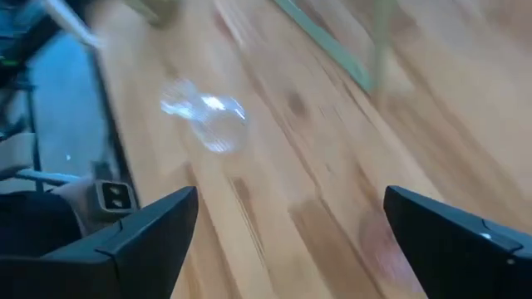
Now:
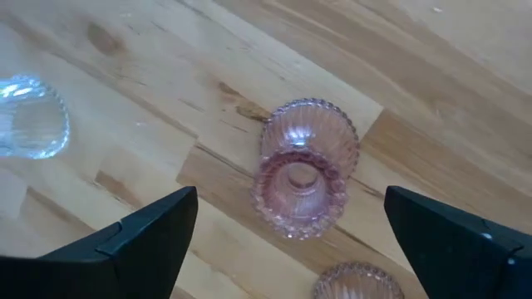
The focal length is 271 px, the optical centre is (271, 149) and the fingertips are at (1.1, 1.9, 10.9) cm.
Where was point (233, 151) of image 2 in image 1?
[341, 213]
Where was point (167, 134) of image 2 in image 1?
[301, 178]
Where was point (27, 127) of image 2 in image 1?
[216, 130]
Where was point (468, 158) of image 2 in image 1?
out of view
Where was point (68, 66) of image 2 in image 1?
[264, 108]
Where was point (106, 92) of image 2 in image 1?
[278, 134]
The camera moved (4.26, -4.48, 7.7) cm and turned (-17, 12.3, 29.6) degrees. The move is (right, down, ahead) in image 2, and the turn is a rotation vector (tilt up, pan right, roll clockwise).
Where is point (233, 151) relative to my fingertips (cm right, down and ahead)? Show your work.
Same point in image 1: (341, 213)
Lens distortion: small
Corrected for the turn = (341, 213) rotated by (17, -12.3, -29.6) degrees = (284, 107)
Disparity in x = 284 - 233 = 51 px
Pixels from centre = 284 - 271 = 13 px
Depth = (focal length · move right - pixels from centre · move ahead) / disparity = (271 · 4.26 - 13 · 7.7) / 51 = (1154.46 - 100.1) / 51 = 1054.36 / 51 = 20.7 cm
Right of the camera = (x - centre x) · depth / focal length = (233 - 271) · 20.7 / 271 = -2.9 cm
Down from the camera = (y - centre y) · depth / focal length = (151 - 149) · 20.7 / 271 = 0.2 cm
From the fingertips = (right, down, depth) - fingertips = (-2.9, 0.2, 20.7) - (1.1, 1.9, 10.9) = (-4.0, -1.7, 9.8) cm
Between the fingers? no
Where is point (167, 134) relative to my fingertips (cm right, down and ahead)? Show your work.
Same point in image 1: (301, 178)
Lens distortion: small
Corrected for the turn = (301, 178) rotated by (17, -12.3, -29.6) degrees = (235, 96)
Disparity in x = 235 - 167 = 68 px
Pixels from centre = 235 - 271 = -36 px
Depth = (focal length · move right - pixels from centre · move ahead) / disparity = (271 · 4.26 - (-36) · 7.7) / 68 = (1154.46 - (-277.2)) / 68 = 1431.66 / 68 = 21.1 cm
Right of the camera = (x - centre x) · depth / focal length = (167 - 271) · 21.1 / 271 = -8.1 cm
Down from the camera = (y - centre y) · depth / focal length = (134 - 149) · 21.1 / 271 = -1.2 cm
From the fingertips = (right, down, depth) - fingertips = (-8.1, -1.2, 21.1) - (1.1, 1.9, 10.9) = (-9.2, -3.1, 10.2) cm
Between the fingers? no
